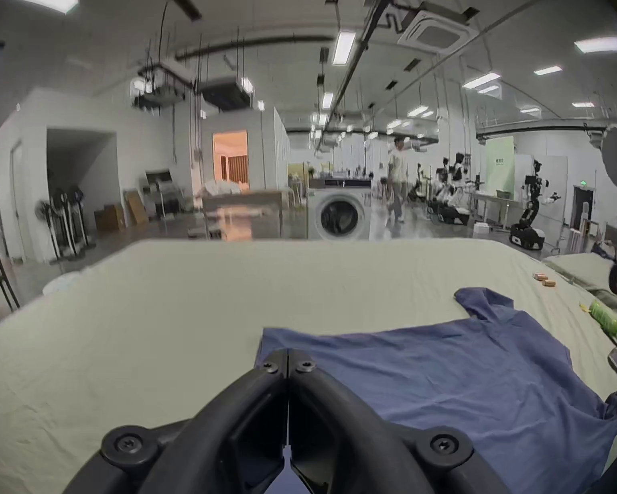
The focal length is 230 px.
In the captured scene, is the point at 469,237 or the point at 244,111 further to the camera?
the point at 244,111

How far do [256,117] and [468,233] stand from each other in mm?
6308

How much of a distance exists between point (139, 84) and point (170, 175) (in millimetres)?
2854

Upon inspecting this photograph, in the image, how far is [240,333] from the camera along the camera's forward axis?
15.53 inches

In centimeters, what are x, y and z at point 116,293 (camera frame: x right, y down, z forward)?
(-53.4, 13.0, 47.5)

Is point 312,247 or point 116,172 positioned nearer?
point 312,247

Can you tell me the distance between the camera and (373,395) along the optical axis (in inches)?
10.54

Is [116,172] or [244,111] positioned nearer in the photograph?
[116,172]

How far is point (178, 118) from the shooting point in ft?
17.116

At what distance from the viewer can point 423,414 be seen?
0.743ft

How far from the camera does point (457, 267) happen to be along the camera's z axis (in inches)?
27.46

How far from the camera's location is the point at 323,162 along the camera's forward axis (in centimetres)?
788.7

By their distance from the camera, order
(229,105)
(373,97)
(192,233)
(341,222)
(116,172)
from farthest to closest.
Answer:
1. (373,97)
2. (229,105)
3. (116,172)
4. (192,233)
5. (341,222)

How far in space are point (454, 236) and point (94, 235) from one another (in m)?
7.206

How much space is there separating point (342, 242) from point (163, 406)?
875 mm

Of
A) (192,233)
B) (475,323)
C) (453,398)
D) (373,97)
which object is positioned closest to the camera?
(453,398)

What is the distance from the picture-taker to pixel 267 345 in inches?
13.79

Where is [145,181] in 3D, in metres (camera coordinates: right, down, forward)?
(-4.197, -1.741, 4.725)

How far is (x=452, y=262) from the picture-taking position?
74.6 cm

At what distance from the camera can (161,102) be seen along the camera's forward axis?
4552 mm

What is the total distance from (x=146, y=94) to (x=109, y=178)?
2393mm

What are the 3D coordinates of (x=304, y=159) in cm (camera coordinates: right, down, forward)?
(-9.8, -316.9, 788.5)

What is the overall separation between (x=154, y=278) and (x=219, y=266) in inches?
8.61
